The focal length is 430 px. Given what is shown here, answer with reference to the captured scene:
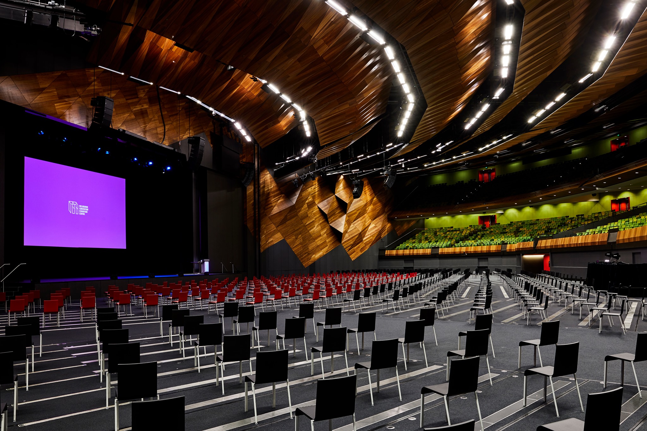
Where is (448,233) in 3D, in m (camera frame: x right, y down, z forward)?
(12.38, 1.82, 42.28)

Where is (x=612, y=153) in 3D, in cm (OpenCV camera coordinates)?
(1832, -395, 2703)

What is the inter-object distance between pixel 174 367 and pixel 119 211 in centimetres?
1538

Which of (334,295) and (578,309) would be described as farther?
(334,295)

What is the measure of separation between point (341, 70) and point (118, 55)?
6.88 m

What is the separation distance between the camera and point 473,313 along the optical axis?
11.8 meters

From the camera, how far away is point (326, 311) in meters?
8.11

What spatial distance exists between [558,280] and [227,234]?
17.4 metres

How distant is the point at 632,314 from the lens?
11.3m

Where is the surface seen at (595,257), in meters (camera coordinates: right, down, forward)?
(14.92, 2.32, 23.31)

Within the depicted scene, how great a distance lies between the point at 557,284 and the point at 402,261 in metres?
23.0

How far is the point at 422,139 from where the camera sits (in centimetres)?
2248

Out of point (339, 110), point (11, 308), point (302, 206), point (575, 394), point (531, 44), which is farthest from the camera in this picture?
point (302, 206)

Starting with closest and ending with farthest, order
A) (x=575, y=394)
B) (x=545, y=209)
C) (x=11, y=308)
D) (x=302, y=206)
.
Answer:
(x=575, y=394) → (x=11, y=308) → (x=302, y=206) → (x=545, y=209)

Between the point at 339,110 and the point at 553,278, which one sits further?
the point at 553,278

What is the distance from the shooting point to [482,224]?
4219cm

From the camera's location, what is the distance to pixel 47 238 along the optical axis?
1605 cm

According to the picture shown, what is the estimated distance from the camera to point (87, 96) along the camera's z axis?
16.0 meters

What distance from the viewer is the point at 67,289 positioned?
1450 cm

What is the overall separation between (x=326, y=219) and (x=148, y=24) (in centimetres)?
2374

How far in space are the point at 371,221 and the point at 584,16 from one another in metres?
28.7

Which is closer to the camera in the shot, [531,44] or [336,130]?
[531,44]

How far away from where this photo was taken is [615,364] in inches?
241
